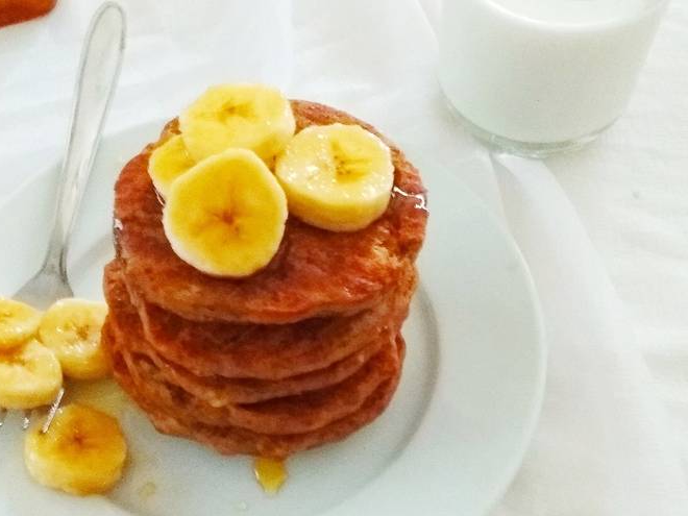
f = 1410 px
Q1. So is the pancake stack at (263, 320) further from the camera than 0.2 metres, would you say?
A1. Yep.

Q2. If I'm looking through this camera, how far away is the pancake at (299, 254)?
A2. Its depth is about 40 centimetres.

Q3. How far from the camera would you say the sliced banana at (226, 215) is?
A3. It's 39 centimetres away.

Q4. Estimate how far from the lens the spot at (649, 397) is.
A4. The camera is 45 centimetres from the spot at (649, 397).

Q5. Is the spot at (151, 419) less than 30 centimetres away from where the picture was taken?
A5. Nope.

